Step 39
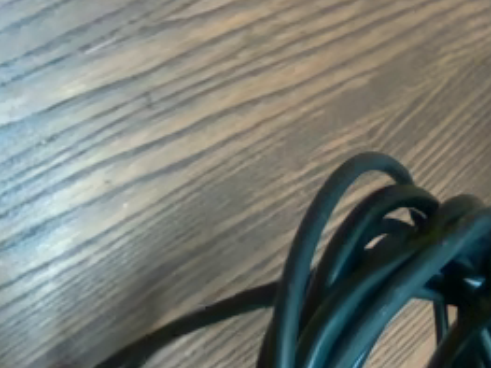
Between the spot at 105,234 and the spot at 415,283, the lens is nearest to the spot at 415,283.
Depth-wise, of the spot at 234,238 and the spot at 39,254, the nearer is the spot at 39,254.
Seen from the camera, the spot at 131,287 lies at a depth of 19.9 cm.
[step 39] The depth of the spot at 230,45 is 22.7 cm.
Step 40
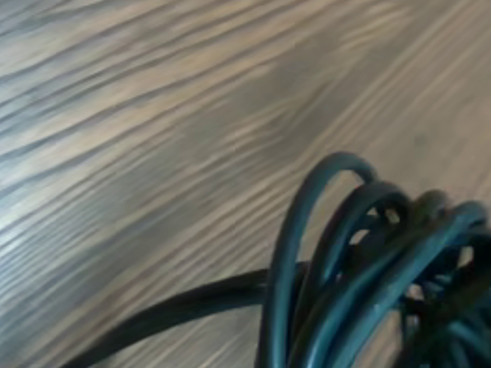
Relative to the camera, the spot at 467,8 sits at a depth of 34.3 cm.
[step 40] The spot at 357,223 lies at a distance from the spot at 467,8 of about 27.2 cm.
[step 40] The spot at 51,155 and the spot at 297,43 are 12.0 cm apart.
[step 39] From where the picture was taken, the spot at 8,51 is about 19.1 cm away.
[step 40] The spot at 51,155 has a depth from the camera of 20.5 cm.
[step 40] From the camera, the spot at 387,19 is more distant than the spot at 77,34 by 8.8 cm.
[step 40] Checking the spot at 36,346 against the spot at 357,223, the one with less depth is the spot at 357,223.
